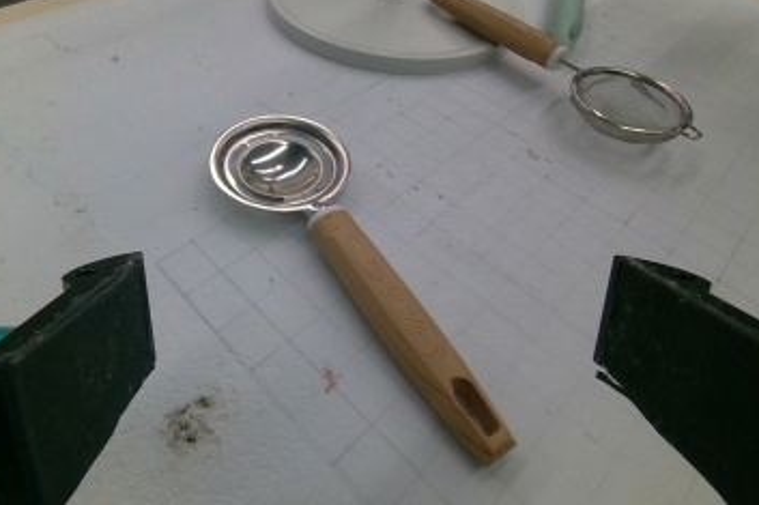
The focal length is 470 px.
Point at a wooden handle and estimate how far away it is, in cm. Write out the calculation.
Pixel: (401, 321)
Edges: (318, 213), (500, 455)
Size in the image = √((500 - 318)² + (455 - 213)²) = 303 px
Real size ≈ 12.1 cm
Depth = focal length × real size / size in the image = 470 × 12.1 / 303 = 18.8 cm
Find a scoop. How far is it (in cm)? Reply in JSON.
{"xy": [278, 155], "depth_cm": 24.8}
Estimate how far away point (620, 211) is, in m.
0.254
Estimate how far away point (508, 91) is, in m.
0.321
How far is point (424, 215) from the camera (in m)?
0.244
